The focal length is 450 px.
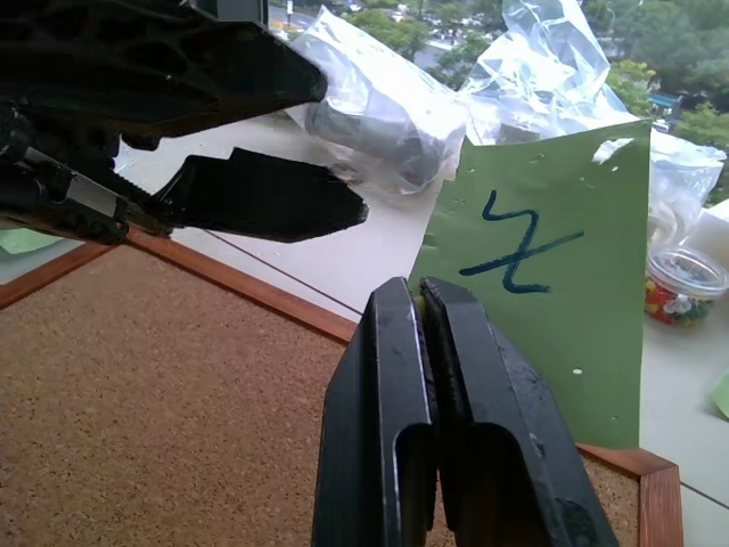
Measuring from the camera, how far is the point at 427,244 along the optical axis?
0.130 m

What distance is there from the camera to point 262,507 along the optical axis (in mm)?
193

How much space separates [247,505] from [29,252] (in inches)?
9.29

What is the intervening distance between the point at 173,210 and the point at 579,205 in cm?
12.1

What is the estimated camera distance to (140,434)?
21.4 cm

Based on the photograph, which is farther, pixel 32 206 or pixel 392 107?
pixel 392 107

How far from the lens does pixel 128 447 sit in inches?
8.20

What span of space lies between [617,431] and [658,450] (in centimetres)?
18.3

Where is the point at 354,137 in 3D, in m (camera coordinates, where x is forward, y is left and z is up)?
(0.399, 0.003, 0.121)

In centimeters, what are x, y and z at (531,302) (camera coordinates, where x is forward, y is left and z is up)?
(11.1, -4.3, -0.7)

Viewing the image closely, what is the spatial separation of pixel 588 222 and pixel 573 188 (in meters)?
0.011

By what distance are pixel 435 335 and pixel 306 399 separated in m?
0.174

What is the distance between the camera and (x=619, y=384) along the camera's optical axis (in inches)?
3.74

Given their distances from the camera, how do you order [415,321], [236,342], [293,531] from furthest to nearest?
[236,342] → [293,531] → [415,321]

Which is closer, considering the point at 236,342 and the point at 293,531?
the point at 293,531

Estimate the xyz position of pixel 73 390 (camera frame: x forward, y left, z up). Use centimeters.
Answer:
(22.9, 14.7, -6.0)

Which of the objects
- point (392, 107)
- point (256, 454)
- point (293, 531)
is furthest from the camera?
point (392, 107)

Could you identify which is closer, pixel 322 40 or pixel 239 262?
pixel 239 262

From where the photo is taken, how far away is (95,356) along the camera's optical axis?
9.75 inches

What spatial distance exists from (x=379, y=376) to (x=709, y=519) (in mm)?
233

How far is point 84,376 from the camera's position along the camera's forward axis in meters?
0.236

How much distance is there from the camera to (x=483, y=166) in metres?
0.133

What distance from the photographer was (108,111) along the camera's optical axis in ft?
0.311
